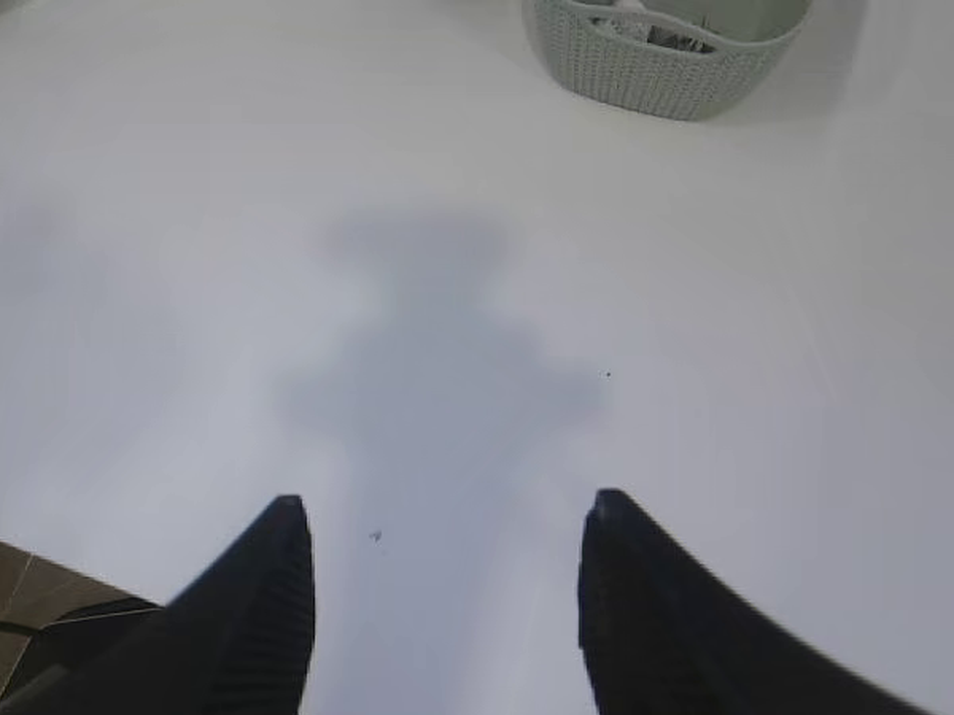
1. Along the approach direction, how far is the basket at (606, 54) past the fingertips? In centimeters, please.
Close to 35.9 cm.
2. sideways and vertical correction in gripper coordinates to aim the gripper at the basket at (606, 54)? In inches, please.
Shift 3.9 in to the right and 1.7 in up.
